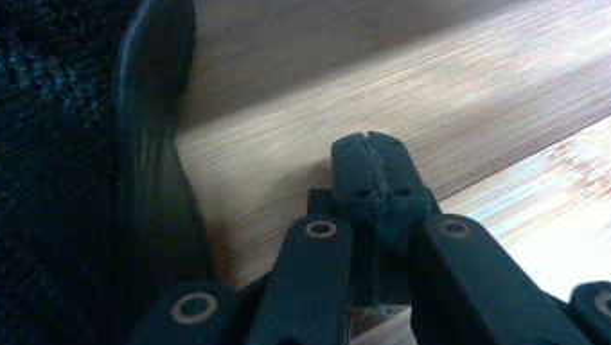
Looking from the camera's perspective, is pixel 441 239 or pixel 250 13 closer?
pixel 441 239

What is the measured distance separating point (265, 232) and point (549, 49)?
0.120 meters

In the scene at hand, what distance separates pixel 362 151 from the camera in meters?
0.089

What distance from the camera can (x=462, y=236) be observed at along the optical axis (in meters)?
0.067

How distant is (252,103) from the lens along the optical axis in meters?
0.132

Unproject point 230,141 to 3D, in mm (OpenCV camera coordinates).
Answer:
(-23, -10, 125)

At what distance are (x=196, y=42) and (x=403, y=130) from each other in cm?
8.6

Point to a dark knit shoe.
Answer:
(40, 141)

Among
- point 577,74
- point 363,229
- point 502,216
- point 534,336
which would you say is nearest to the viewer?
point 534,336

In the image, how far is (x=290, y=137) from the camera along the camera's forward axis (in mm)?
124

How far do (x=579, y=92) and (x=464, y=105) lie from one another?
0.040 meters

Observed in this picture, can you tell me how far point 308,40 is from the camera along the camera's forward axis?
0.145 meters

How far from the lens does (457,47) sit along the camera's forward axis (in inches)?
5.44

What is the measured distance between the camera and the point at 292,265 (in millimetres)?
63

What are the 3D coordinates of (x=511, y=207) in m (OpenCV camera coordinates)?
(0.056, 0.010, 0.103)

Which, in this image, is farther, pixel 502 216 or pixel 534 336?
pixel 502 216

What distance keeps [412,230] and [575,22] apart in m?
0.126

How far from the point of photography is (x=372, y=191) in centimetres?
7.7
